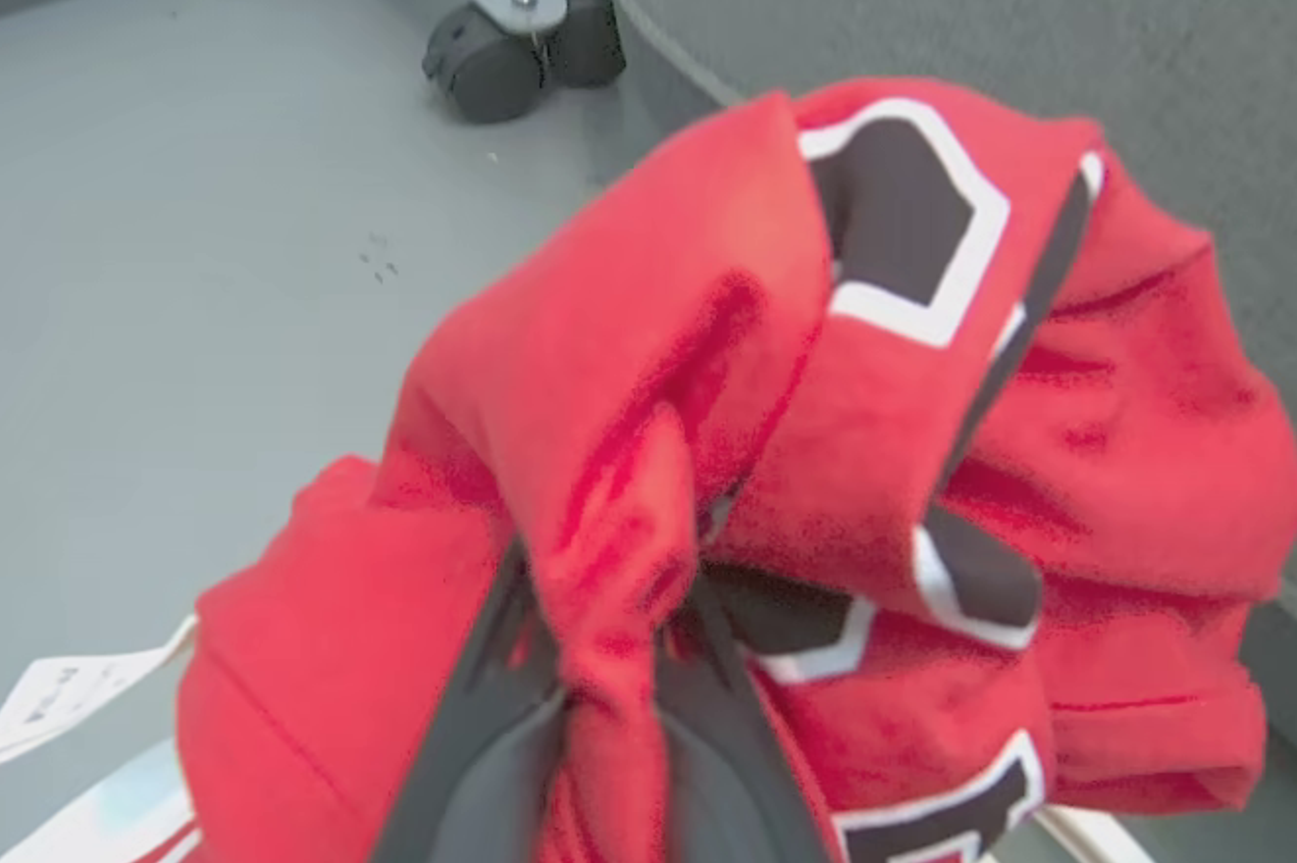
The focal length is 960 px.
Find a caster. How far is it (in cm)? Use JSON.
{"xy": [479, 61], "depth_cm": 50.0}
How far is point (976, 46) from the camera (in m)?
0.298
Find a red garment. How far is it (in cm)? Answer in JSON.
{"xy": [880, 257], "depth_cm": 8.5}
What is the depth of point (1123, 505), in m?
0.111
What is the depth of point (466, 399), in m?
0.098
